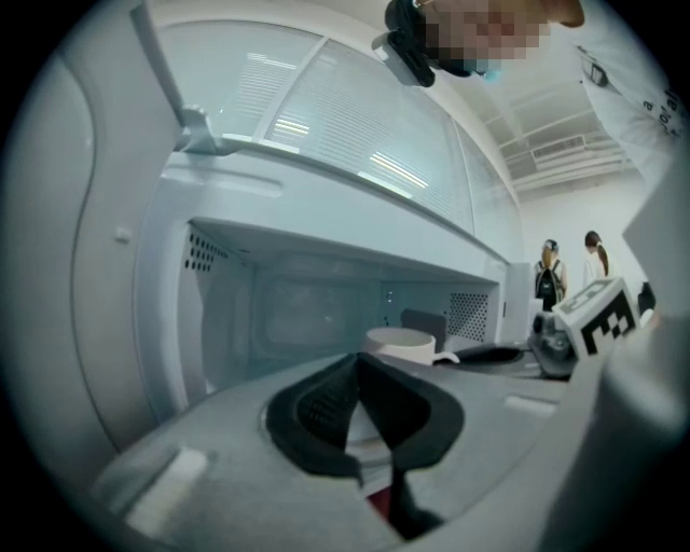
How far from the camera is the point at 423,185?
69.1 centimetres

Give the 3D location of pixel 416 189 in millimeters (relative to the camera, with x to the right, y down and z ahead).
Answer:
(321, -393, 666)

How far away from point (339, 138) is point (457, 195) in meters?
0.80

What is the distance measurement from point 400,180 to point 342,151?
0.28 metres

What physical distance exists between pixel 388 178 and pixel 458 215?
55.1cm

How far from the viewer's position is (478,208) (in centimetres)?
98.1

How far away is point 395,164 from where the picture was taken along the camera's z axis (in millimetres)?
618

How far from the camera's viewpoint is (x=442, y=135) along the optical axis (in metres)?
0.87

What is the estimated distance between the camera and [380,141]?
1.934 feet

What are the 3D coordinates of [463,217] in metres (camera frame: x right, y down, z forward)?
(0.717, -0.353, 0.851)

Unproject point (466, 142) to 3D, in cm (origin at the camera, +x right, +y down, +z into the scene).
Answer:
(112.2, -124.0, 107.0)

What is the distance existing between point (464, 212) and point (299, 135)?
3.285 feet

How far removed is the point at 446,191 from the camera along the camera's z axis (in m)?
0.79

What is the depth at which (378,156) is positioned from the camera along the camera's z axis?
0.58 meters

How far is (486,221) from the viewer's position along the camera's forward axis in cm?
105.0

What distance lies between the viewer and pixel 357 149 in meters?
0.53

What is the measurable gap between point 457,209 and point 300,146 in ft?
2.97
